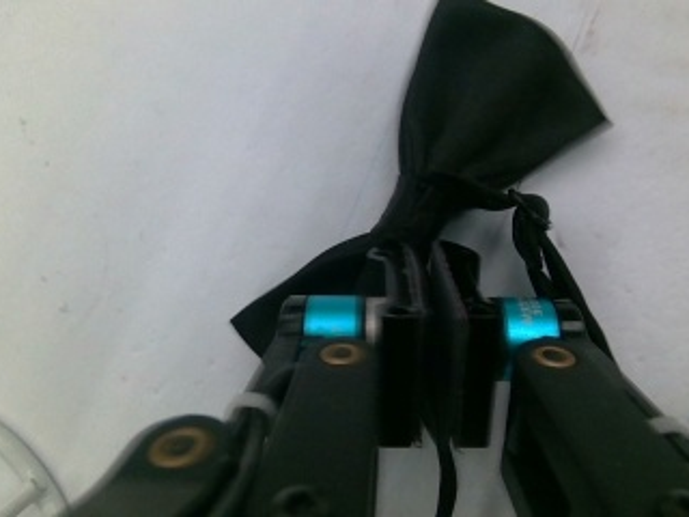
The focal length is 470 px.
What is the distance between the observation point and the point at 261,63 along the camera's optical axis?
5.37 inches

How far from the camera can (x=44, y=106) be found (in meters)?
0.157

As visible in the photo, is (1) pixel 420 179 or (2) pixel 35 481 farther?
(2) pixel 35 481

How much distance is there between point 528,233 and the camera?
3.83 inches

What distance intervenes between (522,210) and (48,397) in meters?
0.145

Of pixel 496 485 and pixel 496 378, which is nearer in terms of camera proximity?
pixel 496 378

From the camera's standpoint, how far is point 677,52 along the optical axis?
10.6 centimetres

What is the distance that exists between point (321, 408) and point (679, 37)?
12.0cm

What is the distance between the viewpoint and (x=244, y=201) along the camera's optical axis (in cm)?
13.4

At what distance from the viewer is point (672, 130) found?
0.105 m

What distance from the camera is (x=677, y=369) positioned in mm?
100

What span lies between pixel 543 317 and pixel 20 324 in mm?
154

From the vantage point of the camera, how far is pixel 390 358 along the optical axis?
76 millimetres

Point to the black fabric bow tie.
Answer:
(494, 106)

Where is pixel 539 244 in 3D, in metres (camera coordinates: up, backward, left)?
(0.003, -0.100, -0.043)

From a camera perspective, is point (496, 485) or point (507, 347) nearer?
point (507, 347)

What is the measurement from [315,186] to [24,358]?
0.347ft

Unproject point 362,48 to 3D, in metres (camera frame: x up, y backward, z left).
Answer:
(0.058, -0.128, -0.005)
